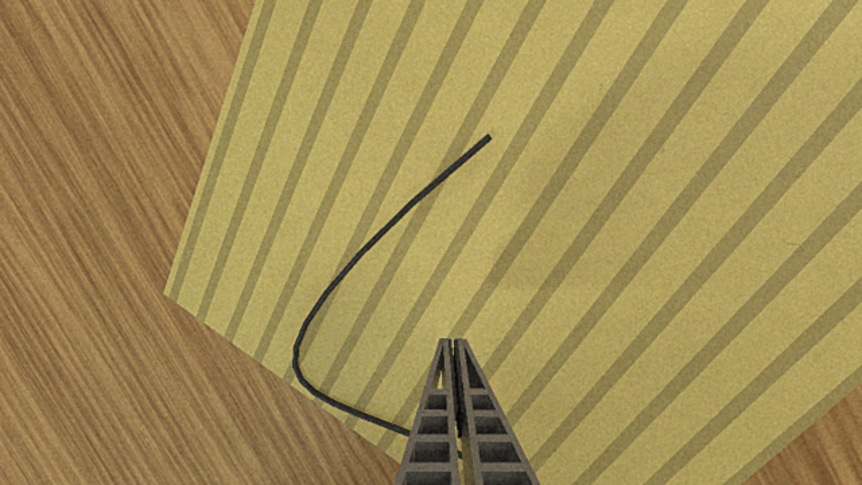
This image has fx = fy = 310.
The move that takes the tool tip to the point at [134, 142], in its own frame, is 0.17 m to the left, 0.05 m up and 0.10 m forward.
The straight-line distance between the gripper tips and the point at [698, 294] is 0.10 m.
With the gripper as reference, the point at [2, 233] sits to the left.
